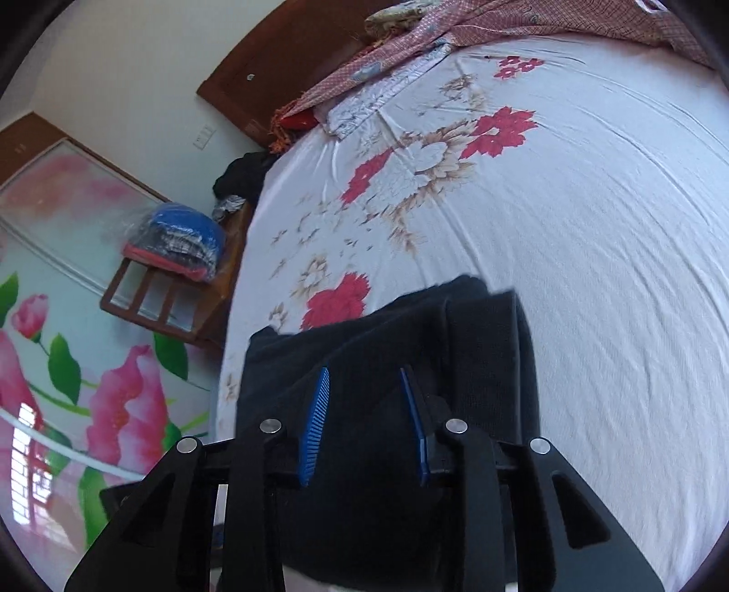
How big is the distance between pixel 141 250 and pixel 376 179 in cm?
105.0

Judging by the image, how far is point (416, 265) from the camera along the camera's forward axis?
0.26 meters

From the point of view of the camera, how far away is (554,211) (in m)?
0.18

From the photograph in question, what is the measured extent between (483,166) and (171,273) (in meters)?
1.26

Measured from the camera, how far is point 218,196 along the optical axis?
136.4cm

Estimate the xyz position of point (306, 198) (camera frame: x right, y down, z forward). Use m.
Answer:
(-0.124, -0.228, 0.567)

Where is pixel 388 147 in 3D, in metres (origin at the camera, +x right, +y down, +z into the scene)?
(0.042, -0.266, 0.422)

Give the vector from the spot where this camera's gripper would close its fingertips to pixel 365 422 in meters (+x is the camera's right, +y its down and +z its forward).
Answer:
(-0.001, 0.037, 0.035)

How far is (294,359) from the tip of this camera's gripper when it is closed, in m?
0.12

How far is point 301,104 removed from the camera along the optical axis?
2.925 ft

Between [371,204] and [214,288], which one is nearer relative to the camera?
[371,204]

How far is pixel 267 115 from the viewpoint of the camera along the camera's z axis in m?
1.24

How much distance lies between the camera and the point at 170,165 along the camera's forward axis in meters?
1.35

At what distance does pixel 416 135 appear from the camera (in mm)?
383

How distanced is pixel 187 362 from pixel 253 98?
4.806ft

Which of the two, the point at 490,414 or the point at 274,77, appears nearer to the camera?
the point at 490,414

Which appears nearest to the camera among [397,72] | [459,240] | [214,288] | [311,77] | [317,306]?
[459,240]

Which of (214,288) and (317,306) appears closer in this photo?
(317,306)

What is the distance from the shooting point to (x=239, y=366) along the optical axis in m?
0.43

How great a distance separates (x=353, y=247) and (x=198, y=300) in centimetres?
105.8

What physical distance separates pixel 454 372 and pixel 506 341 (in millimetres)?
29

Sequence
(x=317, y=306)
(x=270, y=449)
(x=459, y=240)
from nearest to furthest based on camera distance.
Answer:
(x=270, y=449) < (x=459, y=240) < (x=317, y=306)

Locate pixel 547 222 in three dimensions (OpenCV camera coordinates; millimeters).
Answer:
(147, -66, 184)

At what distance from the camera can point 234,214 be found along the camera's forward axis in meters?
1.32

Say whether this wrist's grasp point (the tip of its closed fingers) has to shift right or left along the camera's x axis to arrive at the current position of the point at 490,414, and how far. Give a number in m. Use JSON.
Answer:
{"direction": "right", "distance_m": 0.055}

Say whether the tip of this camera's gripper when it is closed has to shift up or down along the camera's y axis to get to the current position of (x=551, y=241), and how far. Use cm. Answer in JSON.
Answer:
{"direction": "up", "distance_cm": 8.5}

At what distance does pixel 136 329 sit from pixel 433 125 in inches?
57.71
